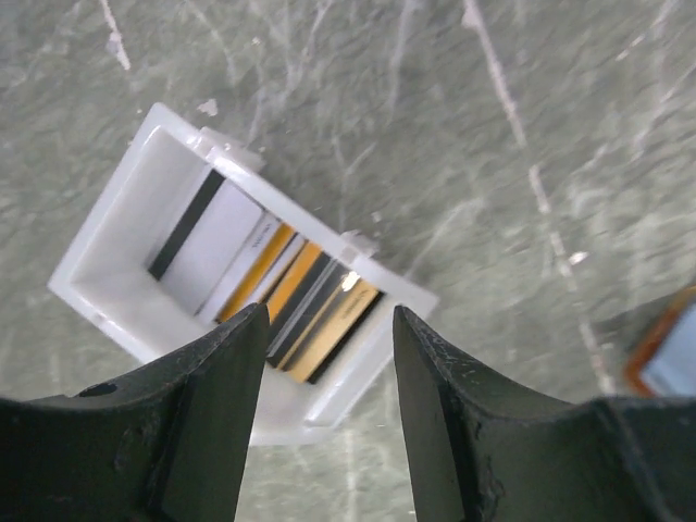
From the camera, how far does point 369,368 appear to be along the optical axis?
0.253 metres

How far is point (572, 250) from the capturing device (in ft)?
0.870

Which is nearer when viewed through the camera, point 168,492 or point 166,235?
point 168,492

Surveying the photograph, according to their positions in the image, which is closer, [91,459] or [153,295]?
[91,459]

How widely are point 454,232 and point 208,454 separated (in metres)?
0.218

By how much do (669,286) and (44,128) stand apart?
438 millimetres

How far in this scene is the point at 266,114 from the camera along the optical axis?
283 mm

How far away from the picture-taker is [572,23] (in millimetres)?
250

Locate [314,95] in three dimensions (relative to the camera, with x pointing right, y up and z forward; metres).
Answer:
(-0.021, 0.110, 0.277)

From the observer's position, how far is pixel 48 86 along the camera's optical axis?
0.304m

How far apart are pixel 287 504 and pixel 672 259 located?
309 millimetres

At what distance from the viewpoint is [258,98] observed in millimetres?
283

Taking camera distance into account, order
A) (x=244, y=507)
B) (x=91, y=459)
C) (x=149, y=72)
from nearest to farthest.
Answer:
(x=91, y=459) < (x=149, y=72) < (x=244, y=507)

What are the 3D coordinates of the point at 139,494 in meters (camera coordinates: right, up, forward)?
(-0.031, -0.035, 0.064)

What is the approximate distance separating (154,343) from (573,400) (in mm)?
262

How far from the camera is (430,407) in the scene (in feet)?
0.290

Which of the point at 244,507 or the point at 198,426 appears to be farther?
the point at 244,507

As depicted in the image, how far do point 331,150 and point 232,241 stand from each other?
0.287ft

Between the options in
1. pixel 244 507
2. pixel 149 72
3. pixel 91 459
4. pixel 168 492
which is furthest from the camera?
pixel 244 507

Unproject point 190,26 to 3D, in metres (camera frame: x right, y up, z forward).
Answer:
(-0.105, 0.160, 0.284)

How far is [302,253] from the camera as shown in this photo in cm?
27.4

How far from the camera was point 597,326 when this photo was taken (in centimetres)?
26.8

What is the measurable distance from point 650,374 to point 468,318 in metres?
0.112
